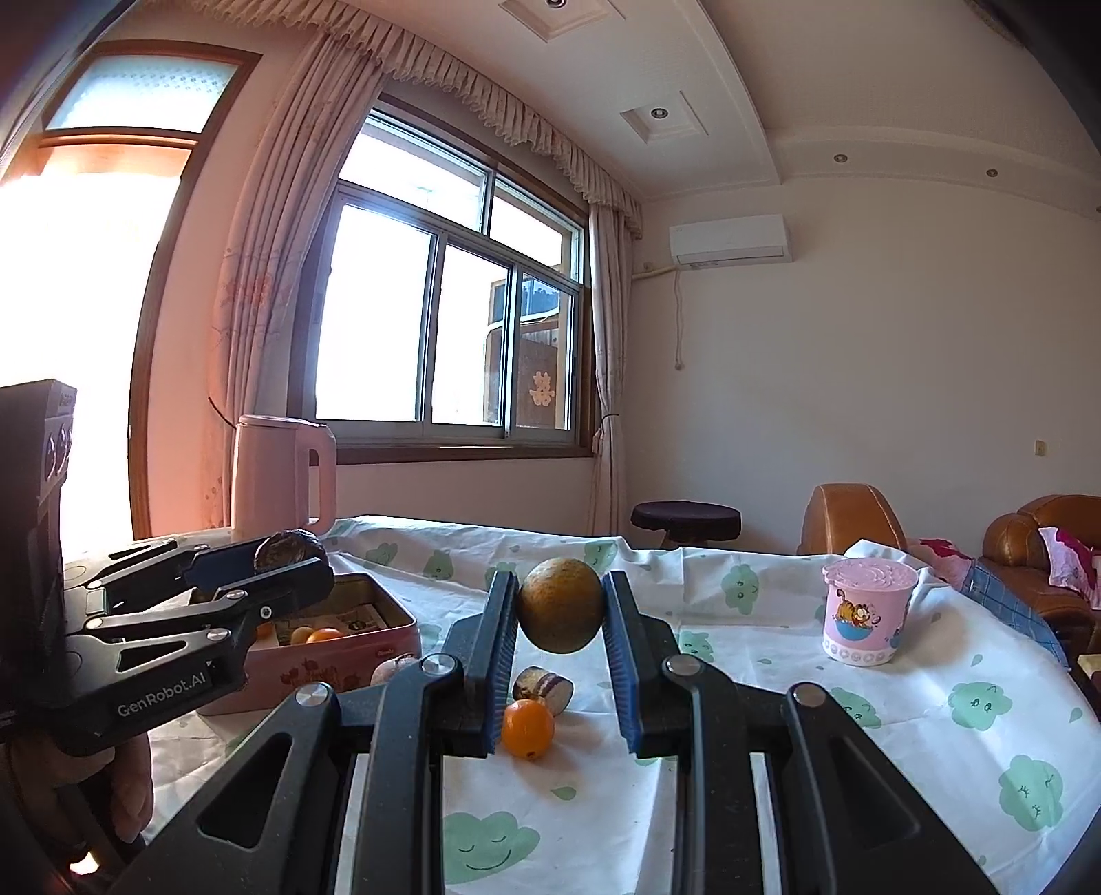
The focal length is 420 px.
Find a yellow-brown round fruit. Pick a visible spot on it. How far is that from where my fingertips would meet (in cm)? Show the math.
Where the fingertips would meet: pixel (558, 590), depth ≈ 12.9 cm
Yellow-brown round fruit: pixel (559, 607), depth ≈ 10.6 cm
Ahead = object depth - fingertip depth = 10.6 - 12.9 = -2.3 cm
Right of the fingertips ≈ 0.0 cm
Down from the fingertips ≈ -0.2 cm
Total distance = √(ahead² + right² + down²) = √((-2.3)² + 0.0² + (-0.2)²) = 2.3 cm
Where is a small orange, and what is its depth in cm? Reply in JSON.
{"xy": [529, 722], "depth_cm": 22.2}
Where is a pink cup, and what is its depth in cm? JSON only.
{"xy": [869, 591], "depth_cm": 28.4}
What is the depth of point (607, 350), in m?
2.44
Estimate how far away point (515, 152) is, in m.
1.82
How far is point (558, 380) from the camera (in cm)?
253.2
